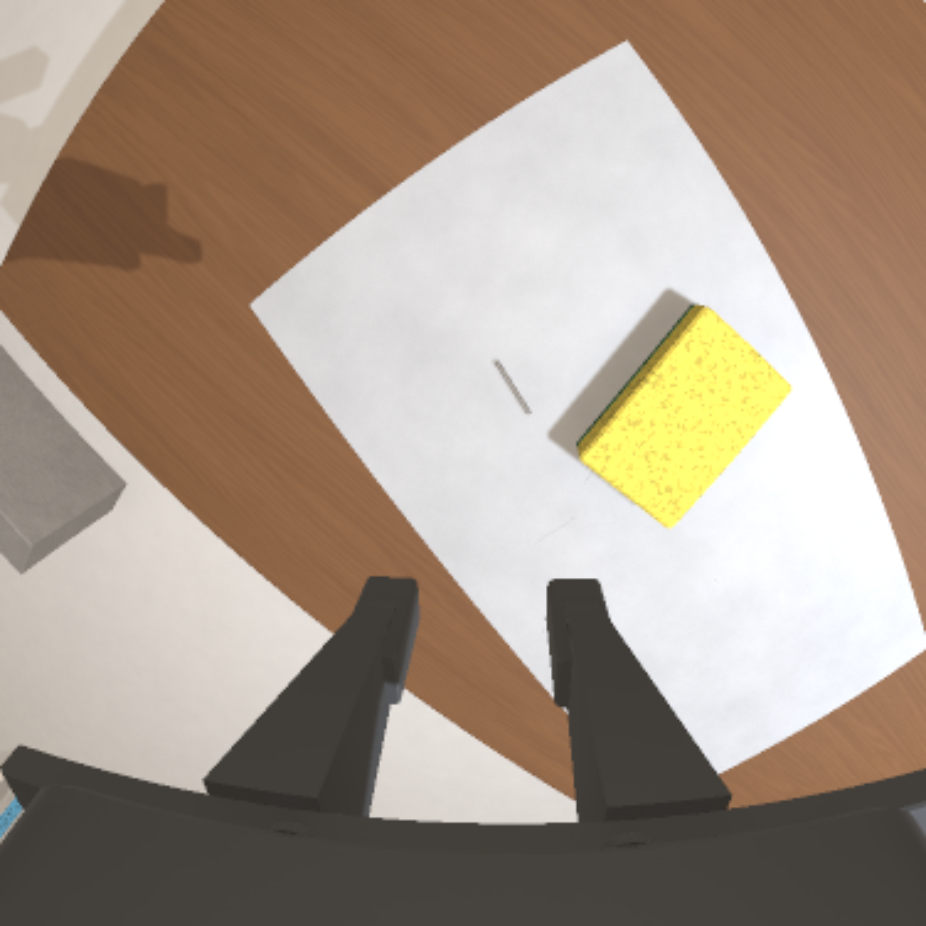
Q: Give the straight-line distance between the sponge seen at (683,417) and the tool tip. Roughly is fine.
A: The distance from the fingertips to the sponge seen at (683,417) is 244 mm.
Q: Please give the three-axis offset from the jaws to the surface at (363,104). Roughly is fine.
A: In gripper coordinates, the offset from the fingertips to the surface at (363,104) is 80 mm left, 170 mm up and 253 mm forward.
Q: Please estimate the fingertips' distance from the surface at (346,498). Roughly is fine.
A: The gap between the jaw tips and the surface at (346,498) is about 286 mm.
